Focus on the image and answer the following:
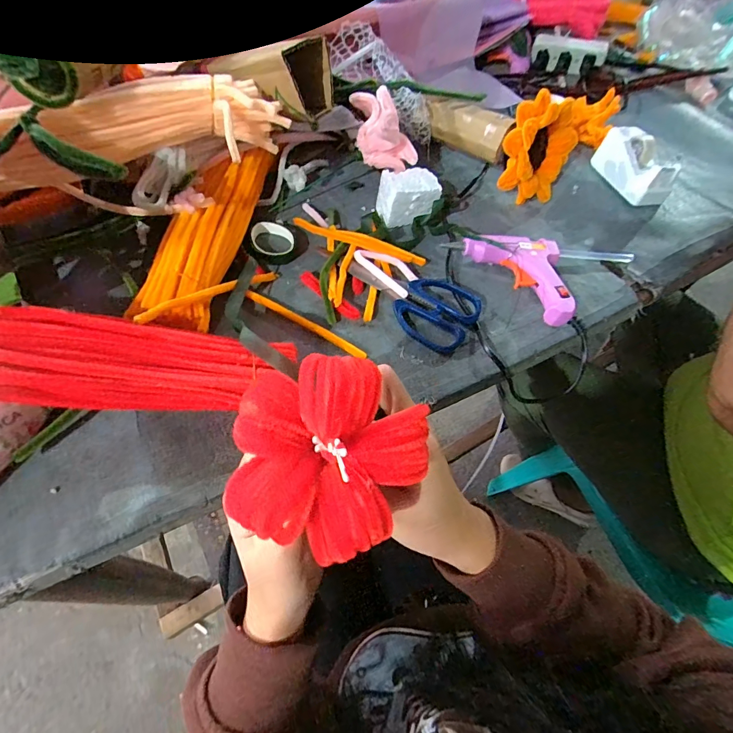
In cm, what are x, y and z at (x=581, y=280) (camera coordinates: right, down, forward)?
(23.0, -9.2, 42.1)

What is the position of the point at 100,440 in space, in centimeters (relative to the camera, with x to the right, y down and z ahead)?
(-19.8, 5.5, 29.4)

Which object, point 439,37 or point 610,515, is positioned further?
point 610,515

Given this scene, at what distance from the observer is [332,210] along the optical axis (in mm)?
447

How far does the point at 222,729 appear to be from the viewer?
223 millimetres

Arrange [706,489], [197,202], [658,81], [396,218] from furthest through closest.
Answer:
[658,81] > [706,489] > [396,218] > [197,202]

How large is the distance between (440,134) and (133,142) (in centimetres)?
35.9

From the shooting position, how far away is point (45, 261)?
1.276 feet

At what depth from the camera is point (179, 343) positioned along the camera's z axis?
0.924 ft

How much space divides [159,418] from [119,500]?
0.204 ft

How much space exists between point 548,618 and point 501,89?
65.0cm

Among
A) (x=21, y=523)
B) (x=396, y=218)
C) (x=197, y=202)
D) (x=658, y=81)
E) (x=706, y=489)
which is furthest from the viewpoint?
(x=658, y=81)

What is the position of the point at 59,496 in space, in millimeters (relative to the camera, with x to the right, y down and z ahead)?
(-212, 90, 272)

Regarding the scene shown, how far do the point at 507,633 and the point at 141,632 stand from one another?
0.904 metres

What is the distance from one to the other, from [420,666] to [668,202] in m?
0.584

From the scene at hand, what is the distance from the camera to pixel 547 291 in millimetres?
388

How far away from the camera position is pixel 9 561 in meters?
0.253

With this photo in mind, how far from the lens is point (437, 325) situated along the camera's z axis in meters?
0.376

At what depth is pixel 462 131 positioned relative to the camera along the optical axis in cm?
47.8

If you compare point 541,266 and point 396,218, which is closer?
point 541,266

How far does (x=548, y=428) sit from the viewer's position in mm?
709

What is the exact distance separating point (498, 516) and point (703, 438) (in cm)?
58.4

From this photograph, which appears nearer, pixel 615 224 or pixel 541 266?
pixel 541 266
